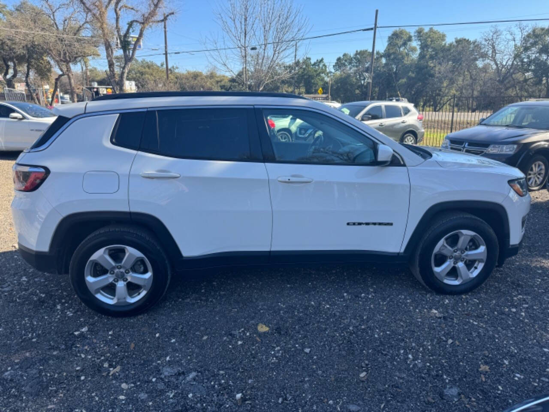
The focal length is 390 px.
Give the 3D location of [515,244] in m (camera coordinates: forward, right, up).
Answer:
(3.55, 2.21, -0.35)

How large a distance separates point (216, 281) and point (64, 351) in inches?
56.8

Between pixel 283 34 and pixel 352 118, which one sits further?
pixel 283 34

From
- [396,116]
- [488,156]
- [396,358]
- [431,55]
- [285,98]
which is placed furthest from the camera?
[431,55]

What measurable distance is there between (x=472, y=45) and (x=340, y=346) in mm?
50126

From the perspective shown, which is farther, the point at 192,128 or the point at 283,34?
the point at 283,34

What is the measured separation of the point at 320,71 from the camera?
61.3m

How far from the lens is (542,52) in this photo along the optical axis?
3725 centimetres

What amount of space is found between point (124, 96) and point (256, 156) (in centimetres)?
126

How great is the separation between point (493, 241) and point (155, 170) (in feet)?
9.74

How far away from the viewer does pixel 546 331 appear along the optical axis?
3.04 m

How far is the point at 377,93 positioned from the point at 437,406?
174 ft

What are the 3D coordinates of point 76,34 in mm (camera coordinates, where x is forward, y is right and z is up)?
(31203, -15951, 13744)

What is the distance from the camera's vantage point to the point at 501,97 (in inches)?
614

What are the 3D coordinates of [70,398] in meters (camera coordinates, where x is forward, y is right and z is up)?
(2.42, -1.27, -1.20)

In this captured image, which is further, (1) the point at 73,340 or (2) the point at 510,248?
(2) the point at 510,248

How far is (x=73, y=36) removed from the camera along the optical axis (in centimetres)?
3053

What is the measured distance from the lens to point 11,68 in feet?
122

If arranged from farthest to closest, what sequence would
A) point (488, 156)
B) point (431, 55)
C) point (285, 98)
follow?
point (431, 55) → point (488, 156) → point (285, 98)

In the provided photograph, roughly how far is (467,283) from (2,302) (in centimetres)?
419

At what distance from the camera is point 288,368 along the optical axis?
2.67 metres

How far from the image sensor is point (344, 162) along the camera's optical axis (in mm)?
3279

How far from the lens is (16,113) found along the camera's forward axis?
34.3 ft
